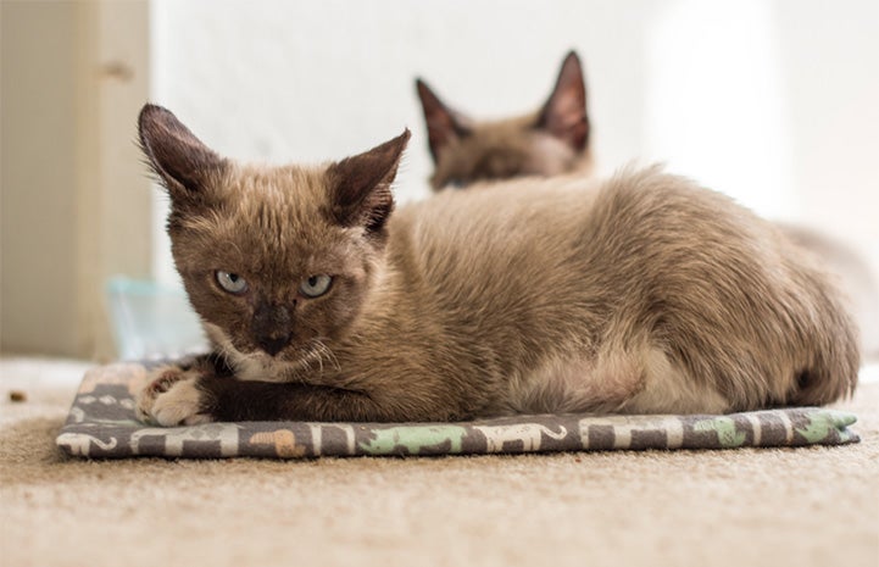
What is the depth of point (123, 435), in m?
0.64
